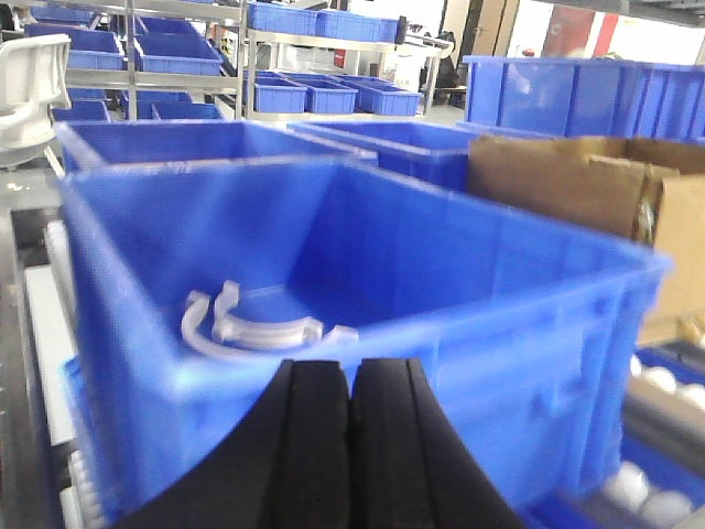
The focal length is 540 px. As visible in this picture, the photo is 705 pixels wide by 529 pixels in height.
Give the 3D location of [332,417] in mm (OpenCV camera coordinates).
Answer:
(-1, 31, 94)

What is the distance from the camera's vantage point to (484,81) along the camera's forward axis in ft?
3.994

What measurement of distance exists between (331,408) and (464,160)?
0.769m

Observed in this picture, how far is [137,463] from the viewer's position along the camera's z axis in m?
0.299

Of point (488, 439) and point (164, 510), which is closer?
point (164, 510)

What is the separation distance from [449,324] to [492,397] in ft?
0.207

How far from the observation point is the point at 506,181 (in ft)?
2.488

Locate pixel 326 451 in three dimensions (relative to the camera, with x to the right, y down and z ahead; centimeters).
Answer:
(-0.2, 3.3, 8.5)

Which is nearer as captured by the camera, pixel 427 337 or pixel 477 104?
pixel 427 337

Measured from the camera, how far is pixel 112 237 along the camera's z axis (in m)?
0.574

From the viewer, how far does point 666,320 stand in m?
0.602

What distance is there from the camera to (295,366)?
108mm

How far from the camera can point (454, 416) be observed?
0.891 ft

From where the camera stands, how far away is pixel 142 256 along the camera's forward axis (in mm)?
595

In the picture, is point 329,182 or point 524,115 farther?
point 524,115

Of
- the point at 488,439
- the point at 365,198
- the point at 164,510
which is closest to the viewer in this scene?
the point at 164,510

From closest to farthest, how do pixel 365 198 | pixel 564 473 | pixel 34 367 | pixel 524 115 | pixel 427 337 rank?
pixel 427 337
pixel 564 473
pixel 34 367
pixel 365 198
pixel 524 115

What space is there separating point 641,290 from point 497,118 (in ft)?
3.024

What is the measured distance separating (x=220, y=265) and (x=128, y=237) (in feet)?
0.359

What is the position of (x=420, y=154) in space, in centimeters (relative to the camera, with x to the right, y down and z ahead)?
(12.0, -12.4, 80.4)

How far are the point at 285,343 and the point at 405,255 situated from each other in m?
0.154

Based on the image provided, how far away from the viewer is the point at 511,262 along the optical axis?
17.99 inches

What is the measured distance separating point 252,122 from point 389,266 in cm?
51.1
